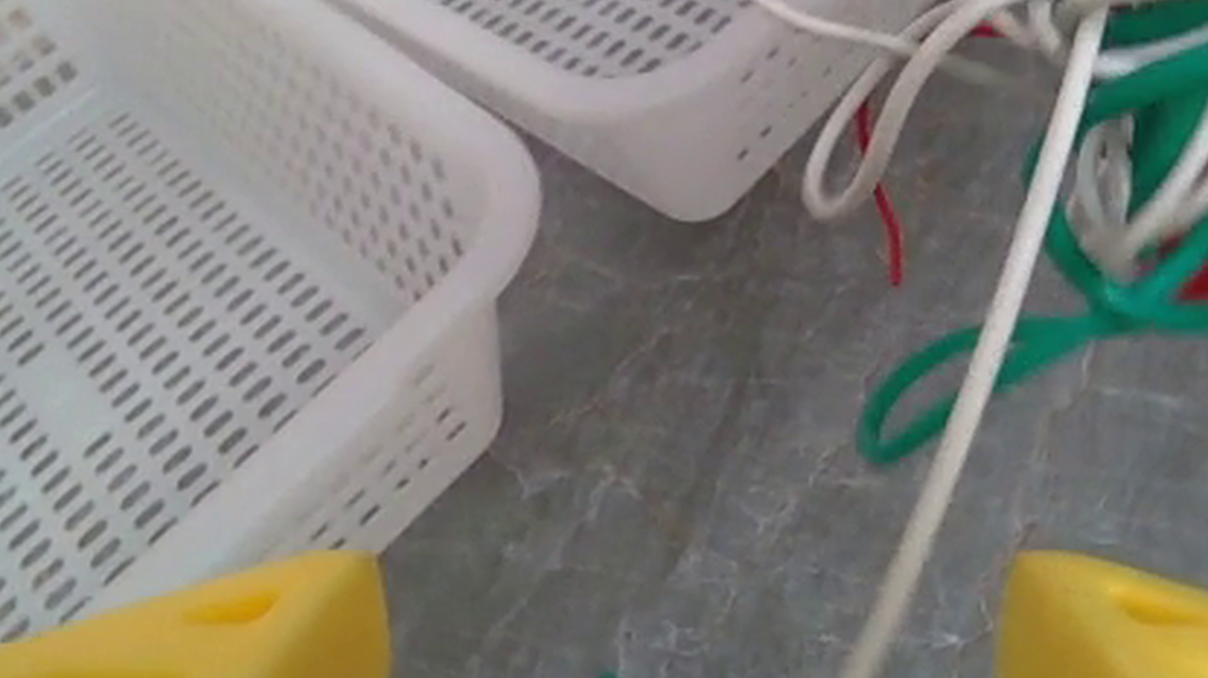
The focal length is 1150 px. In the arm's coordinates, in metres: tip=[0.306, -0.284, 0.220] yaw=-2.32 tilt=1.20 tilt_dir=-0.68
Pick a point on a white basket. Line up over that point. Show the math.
White basket: pixel (138, 257)
Going straight down, the gripper lands: below the picture
Offset right in the picture ≈ -0.244 m
Offset up in the picture ≈ 0.225 m
Picture right, in the arm's axes = (cos(yaw), sin(yaw)) = (cos(-2.32), sin(-2.32)) = (-0.681, -0.732)
Picture up, in the arm's axes = (-sin(yaw), cos(yaw)) = (0.732, -0.681)
Move = offset right × picture right + offset up × picture up = -0.244 × (-0.681, -0.732) + 0.225 × (0.732, -0.681) = (0.331, 0.025) m
Target = tip + move = (0.306, -0.284) + (0.331, 0.025) = (0.637, -0.259) m
Length of the move = √(0.331² + 0.025²) = 0.332 m
Lined up before moving (within 0.02 m)? 0.332 ≥ 0.02, so no
